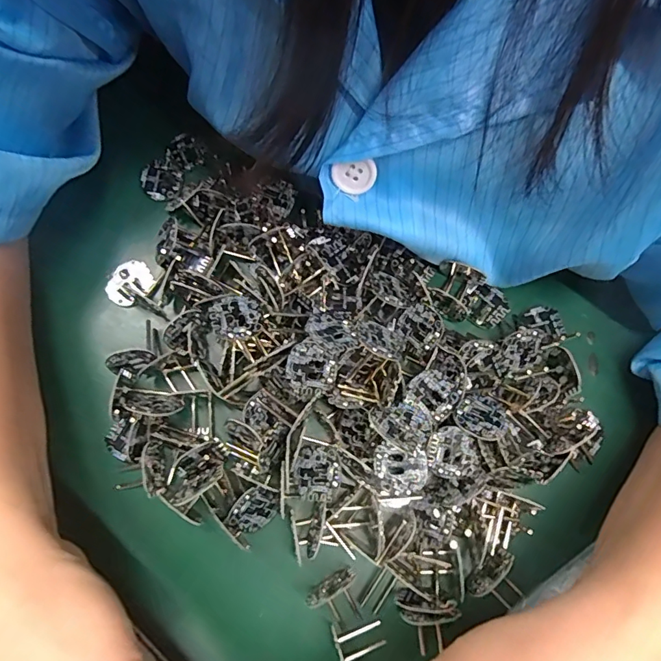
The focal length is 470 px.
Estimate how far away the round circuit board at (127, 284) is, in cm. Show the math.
Endpoints: (109, 300), (149, 268)
True span: about 2.7 cm
Span in pixels = sqrt((149 - 109)^2 + (300 - 268)^2) = 51 px
Distance = focal length * true span / span in pixels = 470 * 2.7 / 51 = 24.9 cm
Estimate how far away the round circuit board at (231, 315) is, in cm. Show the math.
Endpoints: (207, 317), (262, 317)
True span: about 2.4 cm
Span in pixels = 262 - 207 = 55 px
Distance = focal length * true span / span in pixels = 470 * 2.4 / 55 = 20.5 cm
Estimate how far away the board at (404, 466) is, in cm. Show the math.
Endpoints: (373, 469), (428, 469)
True span: about 2.3 cm
Span in pixels = 428 - 373 = 55 px
Distance = focal length * true span / span in pixels = 470 * 2.3 / 55 = 19.7 cm
